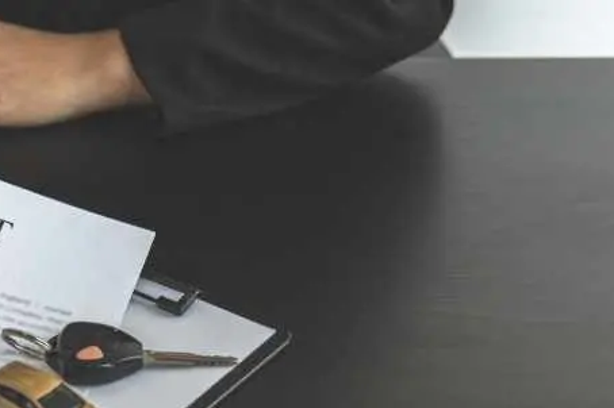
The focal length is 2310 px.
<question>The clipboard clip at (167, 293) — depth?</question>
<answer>123.1 centimeters</answer>
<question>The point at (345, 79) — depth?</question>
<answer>143.7 centimeters</answer>
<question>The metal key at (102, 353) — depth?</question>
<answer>116.1 centimeters</answer>
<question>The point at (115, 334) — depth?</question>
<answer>117.2 centimeters</answer>
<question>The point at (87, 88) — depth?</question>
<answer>142.1 centimeters</answer>
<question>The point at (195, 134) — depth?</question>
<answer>140.8 centimeters</answer>
